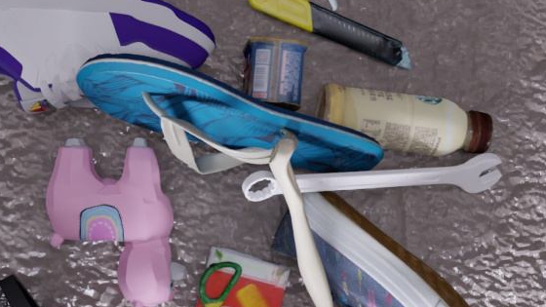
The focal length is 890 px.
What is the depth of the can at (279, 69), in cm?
81.7
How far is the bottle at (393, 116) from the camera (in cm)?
84.6
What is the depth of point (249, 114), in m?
0.750
